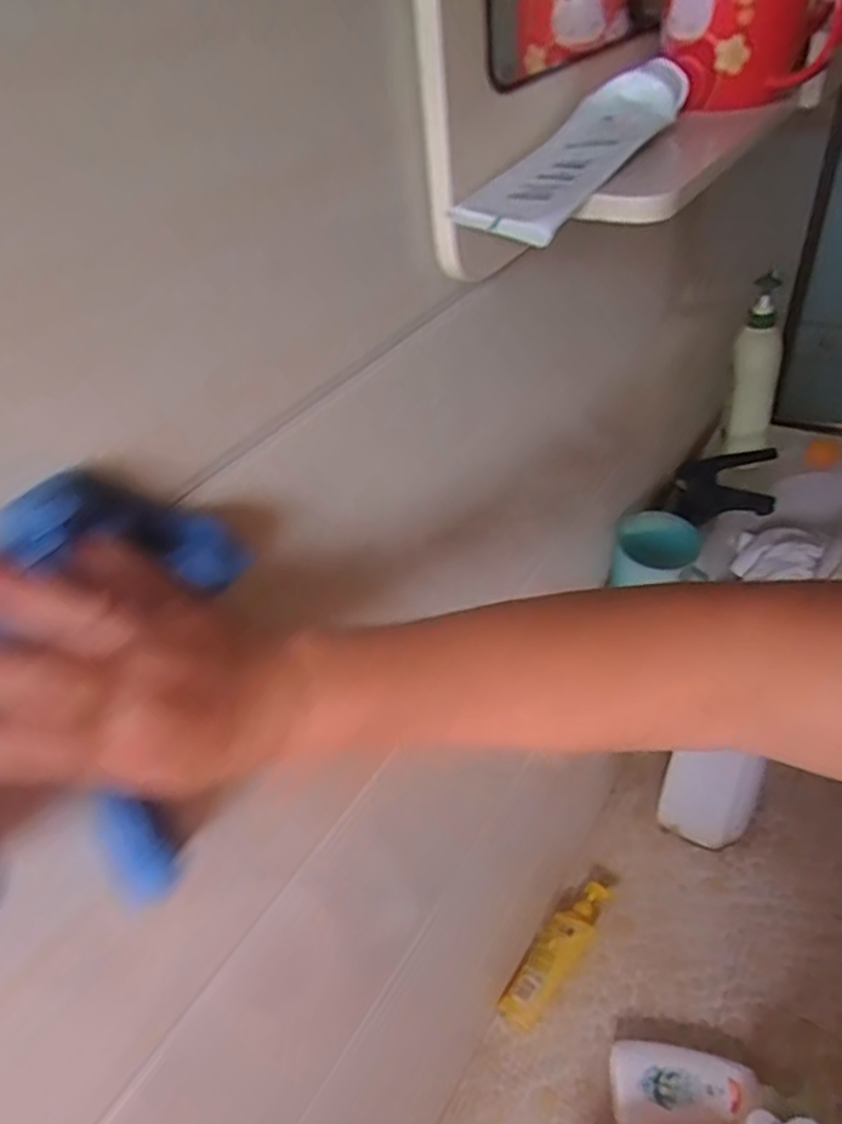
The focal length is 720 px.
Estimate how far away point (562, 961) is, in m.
1.169
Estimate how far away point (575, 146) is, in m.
0.388
